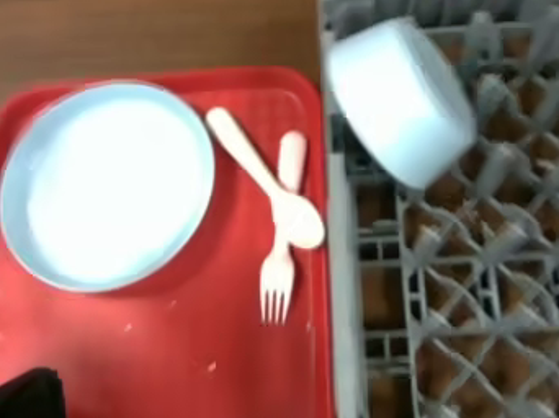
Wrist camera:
1. need to line the fingers up with the spoon near (299, 219), which way, left or right?
left
2. Estimate how much forward motion is left before the fingertips draw even with the spoon near (299, 219).
0.304 m
